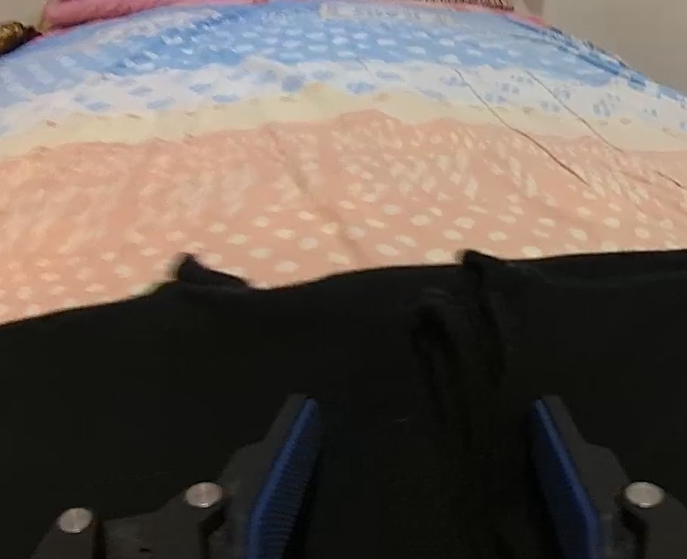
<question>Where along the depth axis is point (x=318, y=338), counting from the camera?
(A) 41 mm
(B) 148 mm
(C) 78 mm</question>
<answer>B</answer>
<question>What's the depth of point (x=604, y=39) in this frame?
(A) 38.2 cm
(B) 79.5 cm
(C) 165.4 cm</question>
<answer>C</answer>
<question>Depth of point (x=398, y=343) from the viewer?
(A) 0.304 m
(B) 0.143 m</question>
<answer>B</answer>
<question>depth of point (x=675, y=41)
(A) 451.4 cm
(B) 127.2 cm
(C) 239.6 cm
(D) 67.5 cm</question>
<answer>B</answer>
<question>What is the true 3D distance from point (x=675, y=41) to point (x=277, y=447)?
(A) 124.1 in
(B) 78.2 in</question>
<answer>B</answer>
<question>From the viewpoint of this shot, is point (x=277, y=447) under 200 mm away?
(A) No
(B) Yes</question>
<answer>B</answer>
